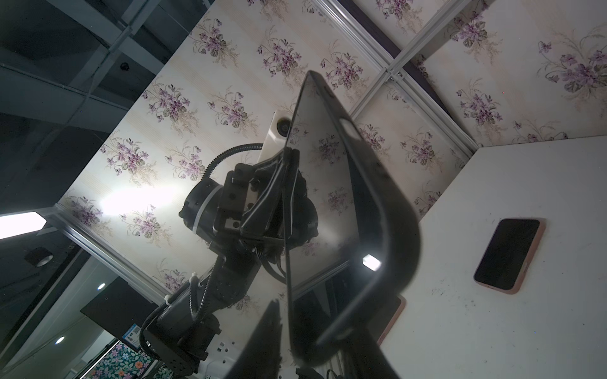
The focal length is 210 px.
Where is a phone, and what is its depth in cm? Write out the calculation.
Location: (500, 273)
Endpoints: (493, 289), (523, 218)
Size in the image = sqrt((523 - 493)**2 + (289 - 218)**2) = 77 px
Actual size ~ 14.9 cm
Depth = focal length * actual size / size in the image = 210 * 14.9 / 77 = 40.6 cm
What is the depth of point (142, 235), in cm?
70.7
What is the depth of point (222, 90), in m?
0.696
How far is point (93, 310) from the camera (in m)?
0.713
